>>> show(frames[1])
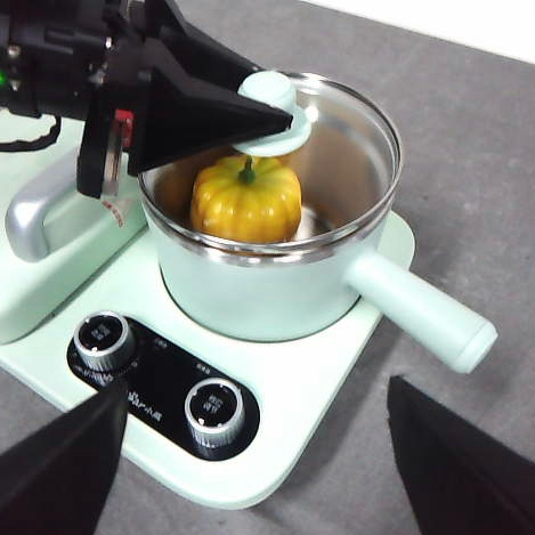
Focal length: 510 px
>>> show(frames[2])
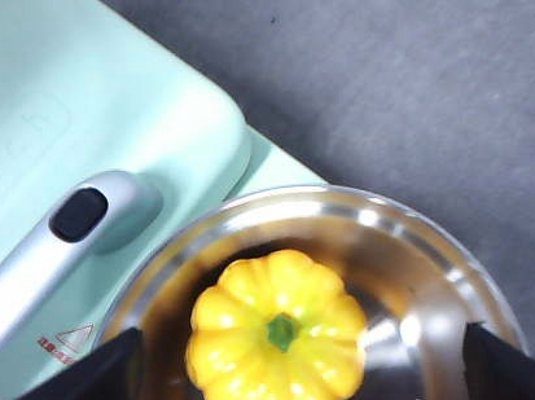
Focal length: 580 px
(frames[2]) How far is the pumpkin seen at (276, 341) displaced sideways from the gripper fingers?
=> 1.1 cm left
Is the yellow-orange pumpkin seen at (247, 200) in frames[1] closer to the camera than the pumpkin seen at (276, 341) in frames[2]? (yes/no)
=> no
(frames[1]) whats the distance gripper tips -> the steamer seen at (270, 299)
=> 16.9 cm
